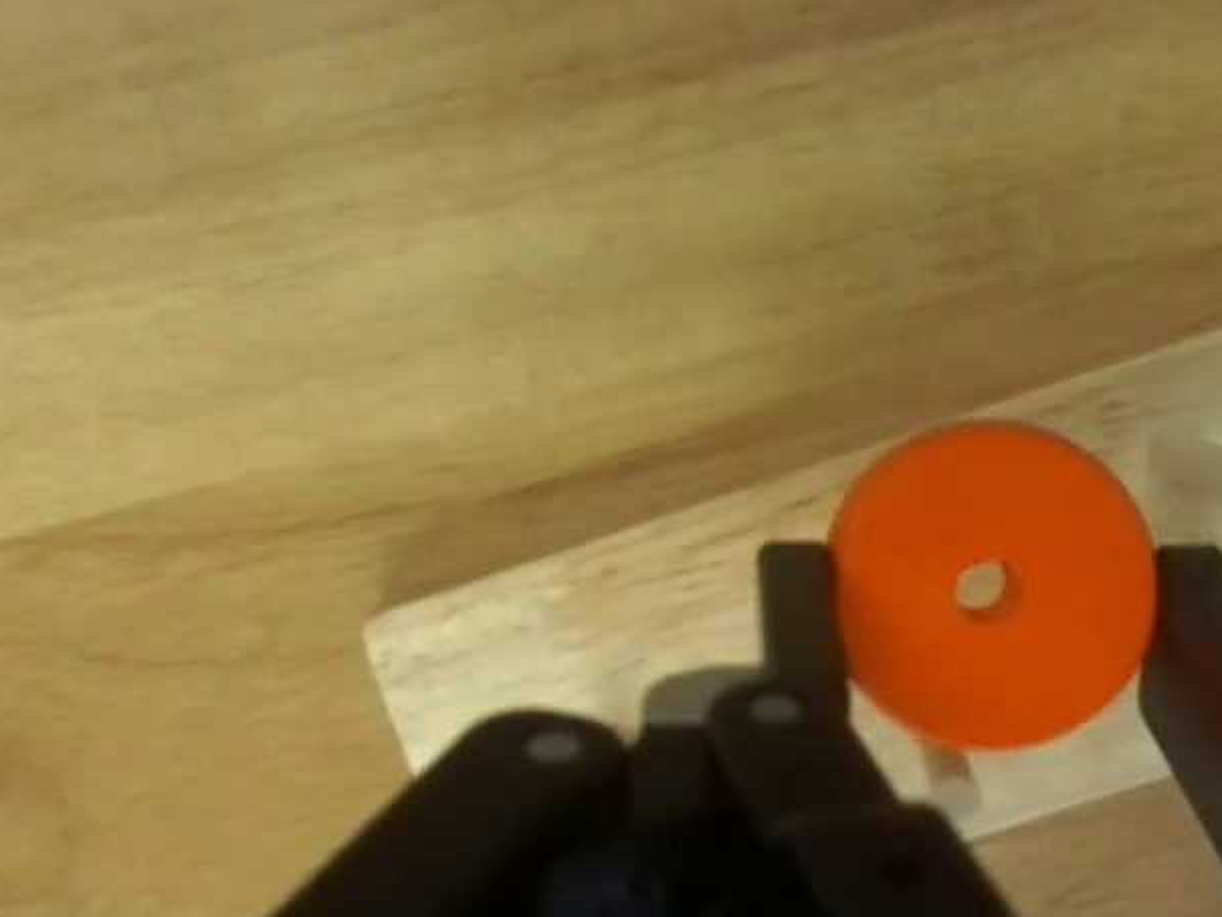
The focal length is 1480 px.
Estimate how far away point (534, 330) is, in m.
0.201
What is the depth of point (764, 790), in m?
0.113
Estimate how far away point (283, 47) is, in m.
0.198
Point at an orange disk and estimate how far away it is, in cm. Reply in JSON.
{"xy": [1049, 617], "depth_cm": 15.7}
